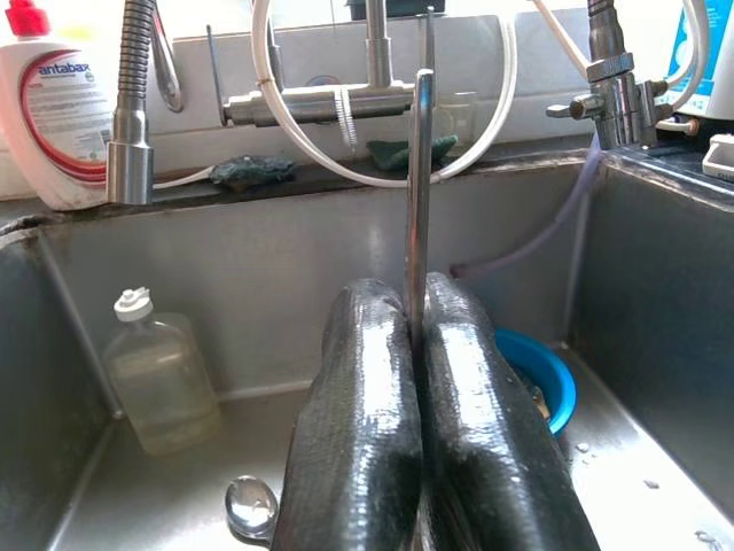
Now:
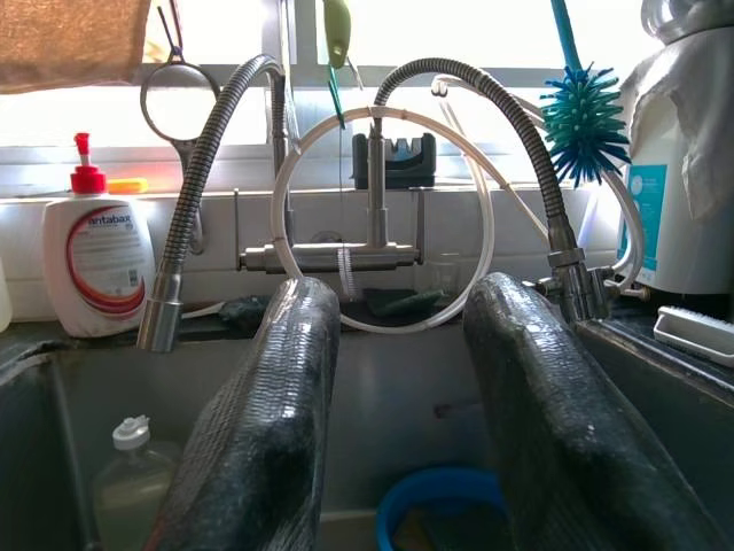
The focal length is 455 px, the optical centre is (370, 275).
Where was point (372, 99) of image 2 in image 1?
out of view
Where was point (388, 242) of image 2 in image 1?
[393, 81]
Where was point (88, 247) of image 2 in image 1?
[46, 103]
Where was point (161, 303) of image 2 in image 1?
[125, 146]
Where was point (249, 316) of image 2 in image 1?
[241, 176]
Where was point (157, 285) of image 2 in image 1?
[118, 124]
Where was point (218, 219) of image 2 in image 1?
[193, 66]
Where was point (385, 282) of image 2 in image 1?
[392, 132]
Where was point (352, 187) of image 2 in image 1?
[347, 19]
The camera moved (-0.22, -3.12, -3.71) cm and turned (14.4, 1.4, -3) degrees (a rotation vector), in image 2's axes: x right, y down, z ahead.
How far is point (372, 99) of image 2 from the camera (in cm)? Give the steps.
Same point in image 1: out of view, so can't triangulate
Depth ≈ 44.1 cm
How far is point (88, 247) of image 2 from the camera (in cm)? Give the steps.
Same point in image 1: (46, 103)
Lens distortion: small
Corrected for the turn = (46, 103) rotated by (-14.4, -1.4, 3) degrees = (57, 207)
Parallax in y = 207 - 247 = -40 px
Pixels from centre = 207 - 275 = -68 px
Depth = (focal length * move down - pixels from centre * move ahead) / parallax = (455 * (-3.12) - (-68) * (-3.71)) / (-40) = (-1419.6 - 252.28) / (-40) = -1671.88 / (-40) = 41.8 cm
